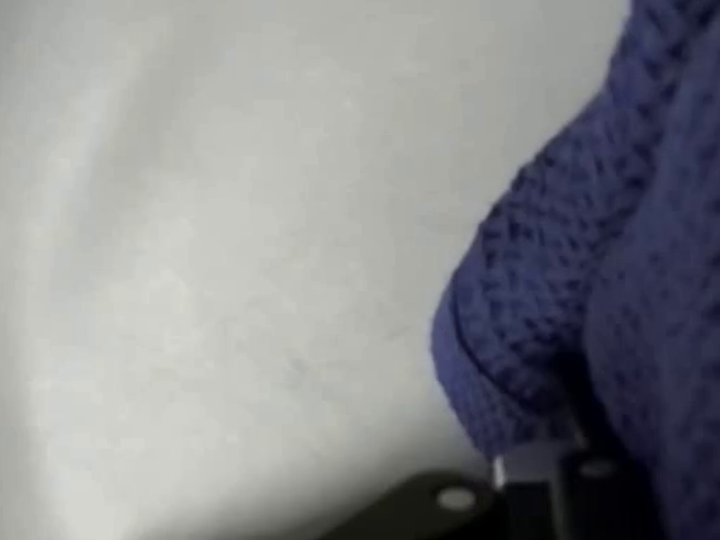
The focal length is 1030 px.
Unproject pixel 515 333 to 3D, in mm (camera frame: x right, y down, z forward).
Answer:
(23, 9, 150)

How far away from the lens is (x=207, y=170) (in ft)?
0.632

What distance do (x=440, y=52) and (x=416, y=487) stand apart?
8.4 centimetres

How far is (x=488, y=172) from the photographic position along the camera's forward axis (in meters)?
0.180

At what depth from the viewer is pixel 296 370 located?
0.200 meters

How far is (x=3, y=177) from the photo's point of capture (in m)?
0.199

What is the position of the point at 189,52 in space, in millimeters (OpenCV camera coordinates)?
(-30, -38, 186)

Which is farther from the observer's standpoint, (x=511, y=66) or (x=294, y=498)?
(x=294, y=498)

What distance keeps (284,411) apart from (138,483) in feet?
0.123

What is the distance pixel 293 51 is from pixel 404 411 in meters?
0.070

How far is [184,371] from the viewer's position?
0.677 ft

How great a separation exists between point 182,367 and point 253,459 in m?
0.024

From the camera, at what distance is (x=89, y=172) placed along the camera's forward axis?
197 mm

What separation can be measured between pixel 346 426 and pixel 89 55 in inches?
3.30

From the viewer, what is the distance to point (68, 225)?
201 millimetres

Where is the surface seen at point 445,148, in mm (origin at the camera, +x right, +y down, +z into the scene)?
(15, -21, 181)

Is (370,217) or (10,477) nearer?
(370,217)

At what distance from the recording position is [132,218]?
19.9 centimetres

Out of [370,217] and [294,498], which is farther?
[294,498]

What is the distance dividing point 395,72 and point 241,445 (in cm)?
8.1

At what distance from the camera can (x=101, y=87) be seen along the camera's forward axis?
19.1 cm
